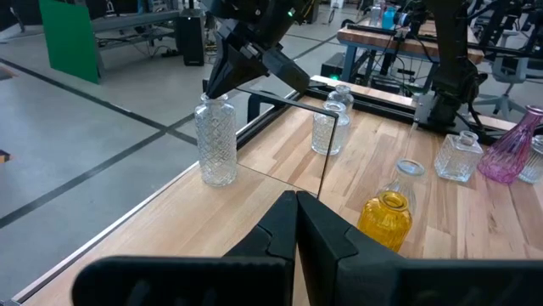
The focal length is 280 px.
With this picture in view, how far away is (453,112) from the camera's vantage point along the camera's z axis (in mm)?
647

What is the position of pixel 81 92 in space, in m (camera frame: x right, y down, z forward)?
(-1.862, -0.612, 2.639)

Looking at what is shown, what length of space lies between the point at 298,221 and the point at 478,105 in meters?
3.397

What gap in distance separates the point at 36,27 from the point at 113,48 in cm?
155.5

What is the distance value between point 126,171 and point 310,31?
4.613 m

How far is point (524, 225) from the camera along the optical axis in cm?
44.4

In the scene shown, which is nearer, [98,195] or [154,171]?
[98,195]

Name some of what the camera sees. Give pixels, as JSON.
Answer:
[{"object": "clear vase", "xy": [216, 140]}]

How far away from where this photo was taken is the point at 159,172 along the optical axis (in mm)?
1776

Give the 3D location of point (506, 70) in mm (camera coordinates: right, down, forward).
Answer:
(2018, -735, 2347)

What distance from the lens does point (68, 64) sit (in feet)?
9.548

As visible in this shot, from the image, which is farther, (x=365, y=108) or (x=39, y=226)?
(x=39, y=226)

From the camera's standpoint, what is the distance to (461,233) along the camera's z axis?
0.423 metres

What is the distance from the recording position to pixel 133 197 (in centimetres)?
158.9

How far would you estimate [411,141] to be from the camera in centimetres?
63.8

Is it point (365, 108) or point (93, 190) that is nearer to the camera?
point (365, 108)

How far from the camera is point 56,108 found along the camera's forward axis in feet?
7.768

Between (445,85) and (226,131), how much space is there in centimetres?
51.8
